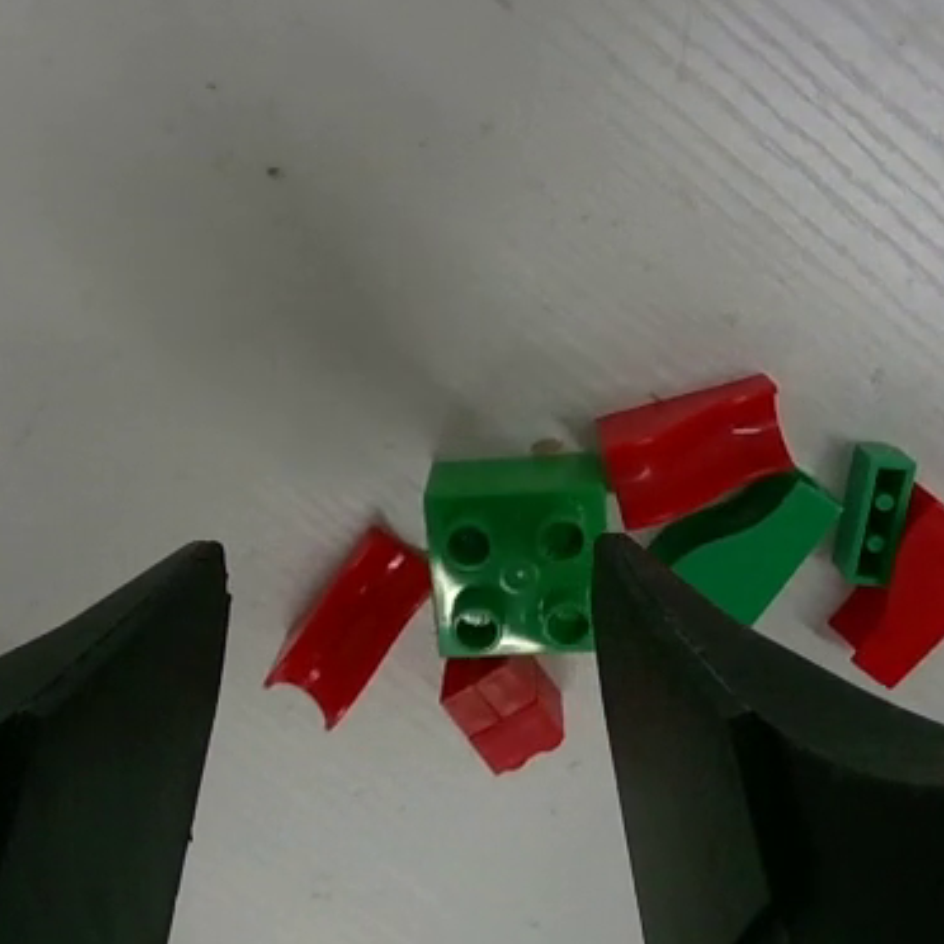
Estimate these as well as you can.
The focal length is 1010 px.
Q: If the gripper moves right in the camera's view, relative to the small red lego at pixel [678, 452] is it heading away from it or toward it?
A: toward it
Q: From the camera's view, to sweep the small red lego at pixel [678, 452] away from the gripper, do you sweep to the left?
A: no
